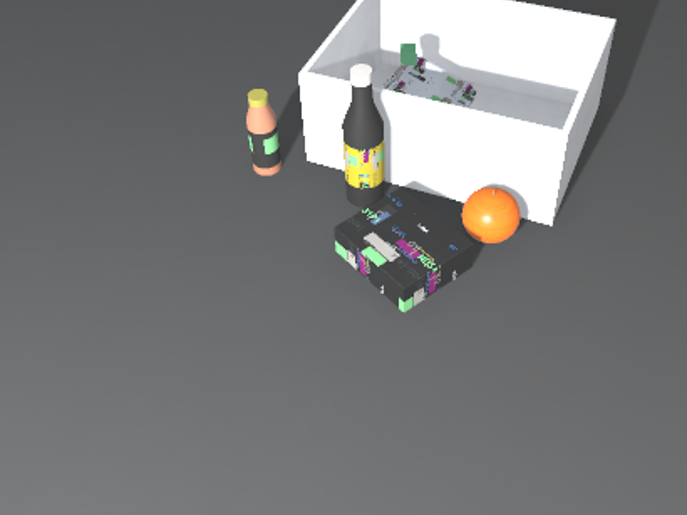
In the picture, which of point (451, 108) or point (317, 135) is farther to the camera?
point (317, 135)

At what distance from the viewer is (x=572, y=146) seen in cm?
123.9

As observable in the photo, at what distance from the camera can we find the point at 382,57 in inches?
61.33

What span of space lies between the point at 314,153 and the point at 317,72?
0.13 metres

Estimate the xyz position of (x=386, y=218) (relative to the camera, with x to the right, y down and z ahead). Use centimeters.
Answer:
(6.1, -5.5, 122.7)

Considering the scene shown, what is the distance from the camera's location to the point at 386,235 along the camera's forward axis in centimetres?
120.5

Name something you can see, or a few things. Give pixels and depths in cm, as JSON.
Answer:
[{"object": "box", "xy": [402, 249], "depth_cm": 118.7}, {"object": "bottle", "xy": [263, 135], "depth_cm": 131.5}]

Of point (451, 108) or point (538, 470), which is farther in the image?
point (451, 108)

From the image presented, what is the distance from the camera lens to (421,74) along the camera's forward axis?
1.41m

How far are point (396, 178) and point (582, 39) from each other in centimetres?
37.2

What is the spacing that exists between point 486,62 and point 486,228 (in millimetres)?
397

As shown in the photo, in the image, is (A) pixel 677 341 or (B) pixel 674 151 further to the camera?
(B) pixel 674 151

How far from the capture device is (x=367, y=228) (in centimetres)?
121.6

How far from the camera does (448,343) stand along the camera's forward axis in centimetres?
113.9

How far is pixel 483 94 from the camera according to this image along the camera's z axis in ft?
4.88

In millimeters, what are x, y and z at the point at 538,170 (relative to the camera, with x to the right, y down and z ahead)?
(273, -122, 1211)

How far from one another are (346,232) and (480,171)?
0.22 meters

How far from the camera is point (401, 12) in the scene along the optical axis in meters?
1.47
